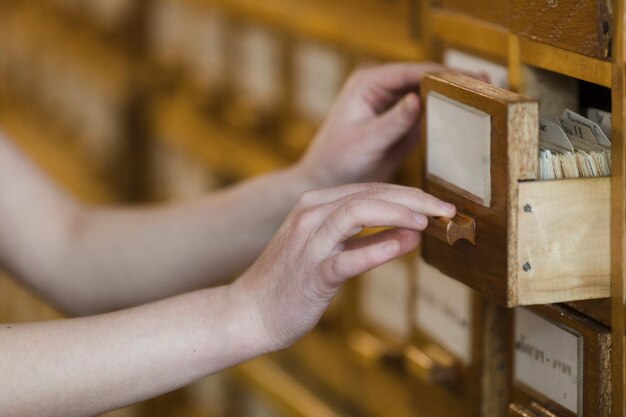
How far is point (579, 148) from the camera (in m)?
1.166
